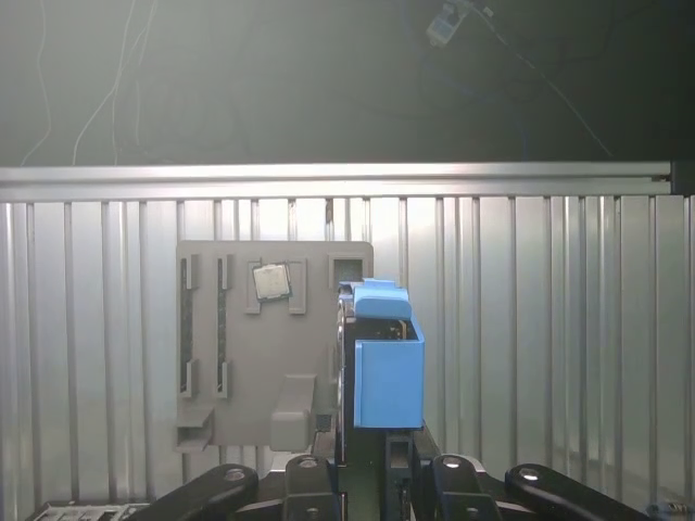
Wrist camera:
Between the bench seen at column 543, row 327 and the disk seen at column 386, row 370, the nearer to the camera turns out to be the disk.
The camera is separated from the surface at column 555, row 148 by 50.1 inches.
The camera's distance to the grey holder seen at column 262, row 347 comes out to 17.8 inches.
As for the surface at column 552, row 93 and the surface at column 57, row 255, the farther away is the surface at column 552, row 93.
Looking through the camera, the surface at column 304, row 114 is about 49.3 inches away.
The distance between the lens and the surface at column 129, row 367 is 18.1 inches.
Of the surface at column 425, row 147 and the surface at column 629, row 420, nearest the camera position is the surface at column 629, row 420.
